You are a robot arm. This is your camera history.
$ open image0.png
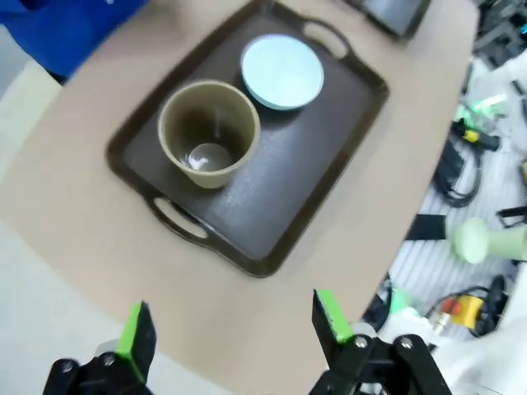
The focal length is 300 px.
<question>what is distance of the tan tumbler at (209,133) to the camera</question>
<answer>37.8 cm</answer>
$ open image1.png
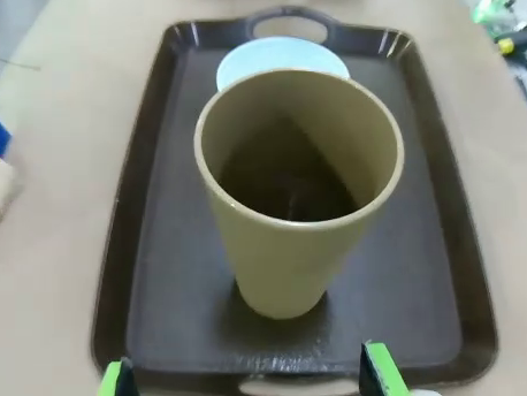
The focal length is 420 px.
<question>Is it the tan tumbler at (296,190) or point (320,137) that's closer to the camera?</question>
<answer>Point (320,137)</answer>
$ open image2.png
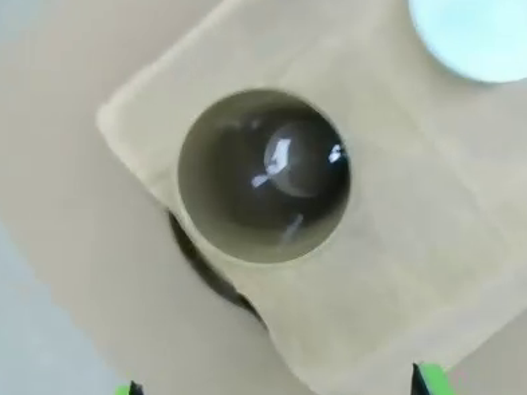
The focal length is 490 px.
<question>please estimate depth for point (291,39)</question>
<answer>36.8 cm</answer>
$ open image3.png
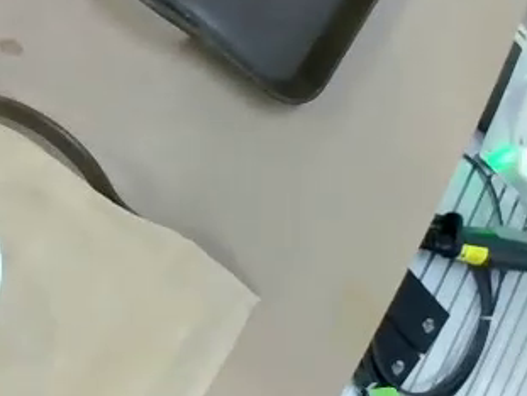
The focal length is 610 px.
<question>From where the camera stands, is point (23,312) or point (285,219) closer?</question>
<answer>Point (23,312)</answer>
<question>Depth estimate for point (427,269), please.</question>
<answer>69.9 cm</answer>
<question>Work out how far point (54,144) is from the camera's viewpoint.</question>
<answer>36.6 cm</answer>
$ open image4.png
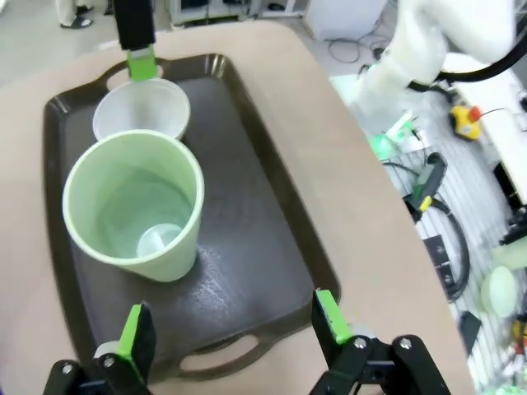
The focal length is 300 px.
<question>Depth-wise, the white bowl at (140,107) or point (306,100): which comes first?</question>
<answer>The white bowl at (140,107)</answer>
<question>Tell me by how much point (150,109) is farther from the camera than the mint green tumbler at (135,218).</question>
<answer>8.1 cm</answer>
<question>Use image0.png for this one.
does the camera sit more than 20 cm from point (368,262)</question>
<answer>Yes</answer>
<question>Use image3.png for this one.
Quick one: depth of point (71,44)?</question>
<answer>40.4 cm</answer>
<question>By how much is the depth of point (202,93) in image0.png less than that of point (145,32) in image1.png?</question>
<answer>21.7 cm</answer>
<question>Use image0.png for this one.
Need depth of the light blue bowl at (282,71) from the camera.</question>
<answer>38.7 cm</answer>
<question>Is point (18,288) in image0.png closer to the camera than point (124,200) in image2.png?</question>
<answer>No</answer>
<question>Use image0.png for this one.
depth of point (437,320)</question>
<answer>54.6 cm</answer>
